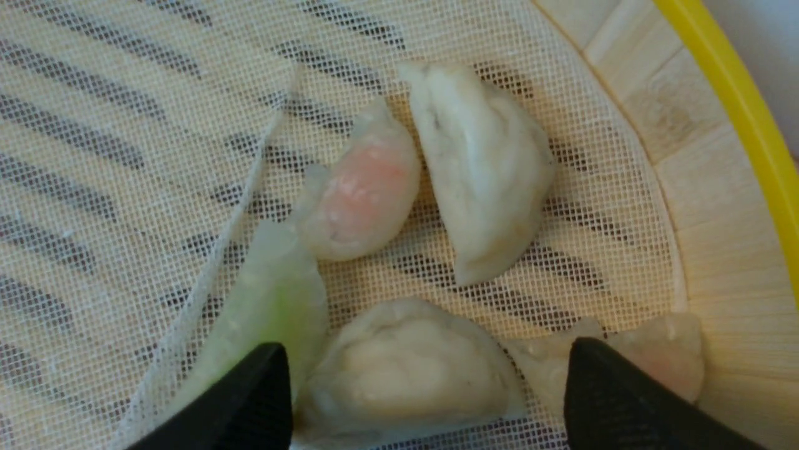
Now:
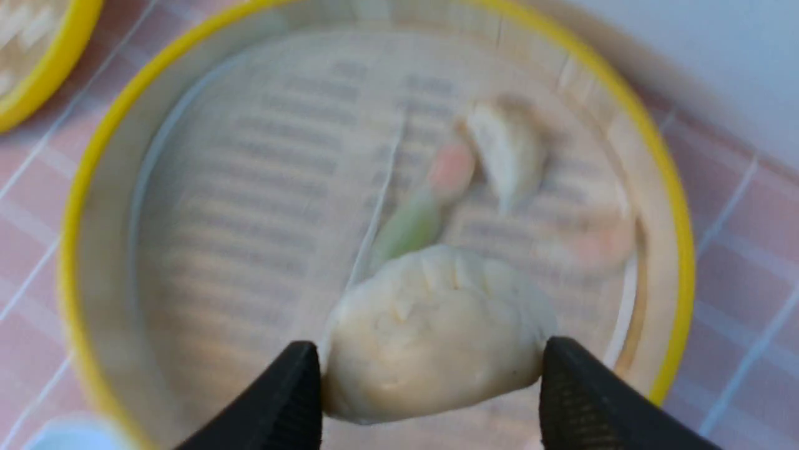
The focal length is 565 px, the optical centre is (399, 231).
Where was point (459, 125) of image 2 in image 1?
[397, 104]
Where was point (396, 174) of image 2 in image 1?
[261, 186]
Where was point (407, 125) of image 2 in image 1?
[293, 93]
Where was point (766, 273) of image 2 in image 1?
out of view
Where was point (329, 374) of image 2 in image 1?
on the gripper
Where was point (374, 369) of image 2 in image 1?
moved
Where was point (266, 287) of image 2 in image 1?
out of view
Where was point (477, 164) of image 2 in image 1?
[421, 186]
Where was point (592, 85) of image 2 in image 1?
[670, 55]
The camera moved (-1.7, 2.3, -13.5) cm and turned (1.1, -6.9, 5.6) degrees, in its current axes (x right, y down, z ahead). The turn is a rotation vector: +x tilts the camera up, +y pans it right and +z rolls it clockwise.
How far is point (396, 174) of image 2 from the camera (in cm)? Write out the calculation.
Same point in image 1: (261, 186)
Lens distortion: small
Without the rotation = (261, 186) rotated by (-1.1, 6.9, -5.6) degrees = (328, 208)
Parallax in x = 328 - 396 = -68 px
Pixels from centre = 328 - 399 = -71 px
Depth = (focal length × move right - pixels from centre × move ahead) / parallax = (565 × (-1.7) - (-71) × (-13.5)) / (-68) = (-960.5 - 958.5) / (-68) = -1919 / (-68) = 28.2 cm
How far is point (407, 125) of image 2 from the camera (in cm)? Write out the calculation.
Same point in image 1: (293, 93)
Lens distortion: small
Without the rotation = (293, 93) rotated by (-1.1, 6.9, -5.6) degrees = (350, 114)
Parallax in x = 350 - 407 = -57 px
Pixels from centre = 350 - 399 = -49 px
Depth = (focal length × move right - pixels from centre × move ahead) / parallax = (565 × (-1.7) - (-49) × (-13.5)) / (-57) = (-960.5 - 661.5) / (-57) = -1622 / (-57) = 28.5 cm
